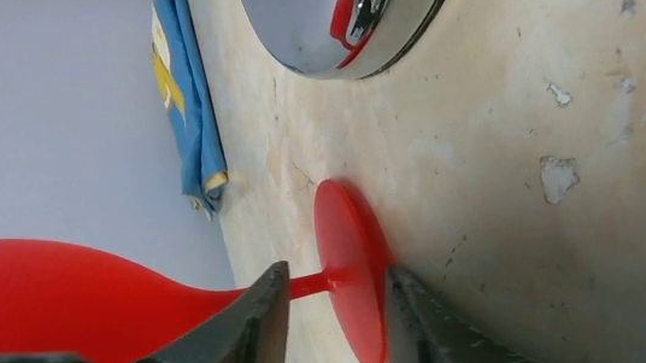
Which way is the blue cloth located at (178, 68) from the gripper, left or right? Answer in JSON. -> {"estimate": "left"}
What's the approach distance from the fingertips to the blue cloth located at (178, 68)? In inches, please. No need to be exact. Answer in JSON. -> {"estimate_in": 14}
